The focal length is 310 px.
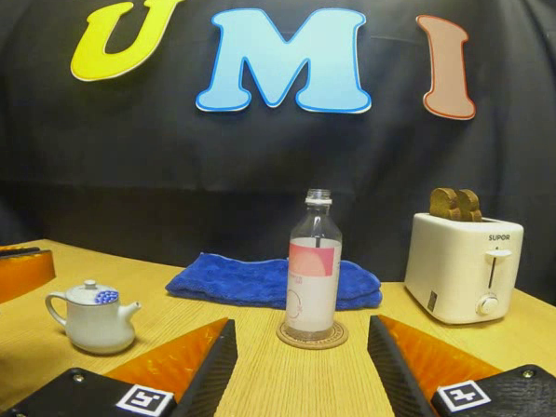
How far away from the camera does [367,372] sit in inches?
9.74

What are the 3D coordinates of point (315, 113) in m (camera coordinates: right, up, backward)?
(0.071, 0.210, -0.542)

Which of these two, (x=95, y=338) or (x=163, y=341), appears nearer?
(x=95, y=338)

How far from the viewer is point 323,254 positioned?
0.301 metres

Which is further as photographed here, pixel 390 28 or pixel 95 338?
pixel 390 28

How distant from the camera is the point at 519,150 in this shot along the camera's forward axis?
51.6 centimetres

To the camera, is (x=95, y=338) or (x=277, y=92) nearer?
(x=95, y=338)

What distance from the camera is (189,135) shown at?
0.561 metres

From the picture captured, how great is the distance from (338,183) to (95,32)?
79.6 centimetres

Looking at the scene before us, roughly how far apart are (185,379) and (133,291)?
404 millimetres

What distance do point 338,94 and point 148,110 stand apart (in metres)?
0.404

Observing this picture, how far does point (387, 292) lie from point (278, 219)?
260 mm

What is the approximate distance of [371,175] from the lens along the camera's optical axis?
0.546 metres

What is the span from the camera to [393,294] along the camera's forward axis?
0.480 m

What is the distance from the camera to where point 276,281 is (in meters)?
0.470

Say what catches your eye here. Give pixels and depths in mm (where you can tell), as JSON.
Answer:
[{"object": "lidded small white ceramic teapot", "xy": [95, 316], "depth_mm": 231}, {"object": "clear plastic water bottle", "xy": [314, 267]}]

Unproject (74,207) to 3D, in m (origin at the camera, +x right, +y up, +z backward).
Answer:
(-0.507, -0.003, -0.604)

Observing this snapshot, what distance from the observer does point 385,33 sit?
52.0 centimetres
